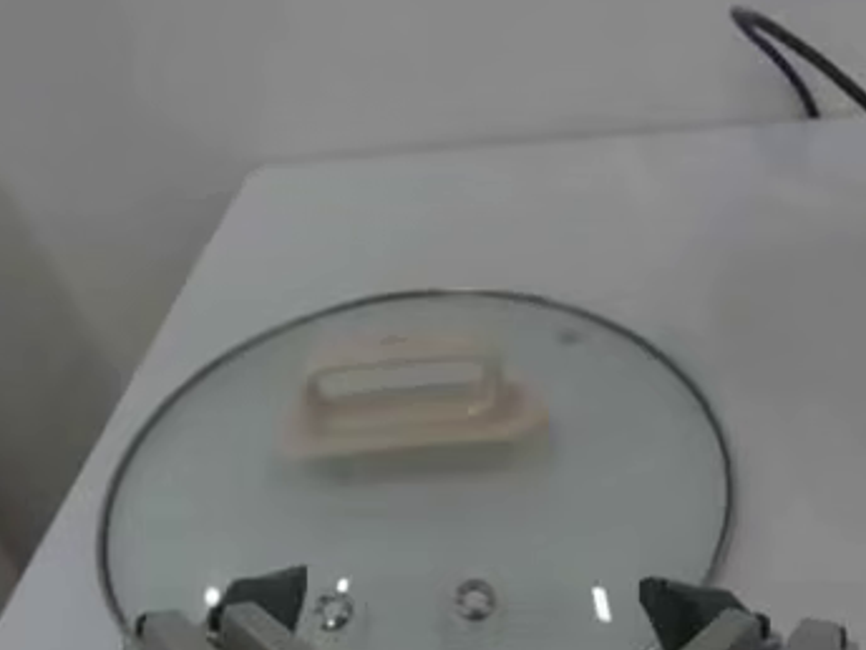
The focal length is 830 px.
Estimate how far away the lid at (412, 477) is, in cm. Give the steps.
Physical size ≈ 28.1 cm
Edges: (114, 477), (728, 477)
Size in pixels = 728 - 114 = 614 px
Distance = focal length * physical size / size in pixels = 830 * 28.1 / 614 = 38.0 cm
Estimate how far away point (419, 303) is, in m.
0.482
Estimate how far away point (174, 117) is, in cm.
65.7
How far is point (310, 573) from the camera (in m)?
0.337
